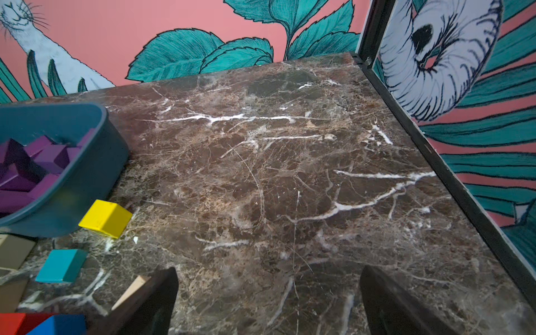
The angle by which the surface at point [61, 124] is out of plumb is 5°.
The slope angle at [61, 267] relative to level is 2°.
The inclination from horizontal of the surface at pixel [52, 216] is 85°.
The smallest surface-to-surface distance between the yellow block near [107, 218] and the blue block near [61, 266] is 0.8 inches.
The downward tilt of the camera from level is 54°.
